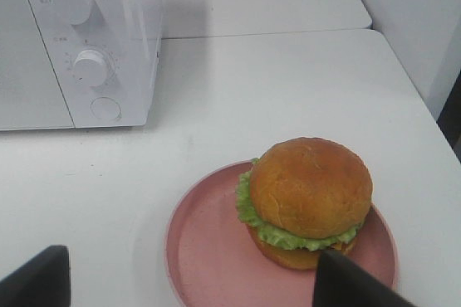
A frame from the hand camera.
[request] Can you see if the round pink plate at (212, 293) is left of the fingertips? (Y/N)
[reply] N.
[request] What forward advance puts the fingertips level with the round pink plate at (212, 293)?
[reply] Approx. 20.9 centimetres.
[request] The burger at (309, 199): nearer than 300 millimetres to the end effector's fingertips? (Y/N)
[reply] Y.
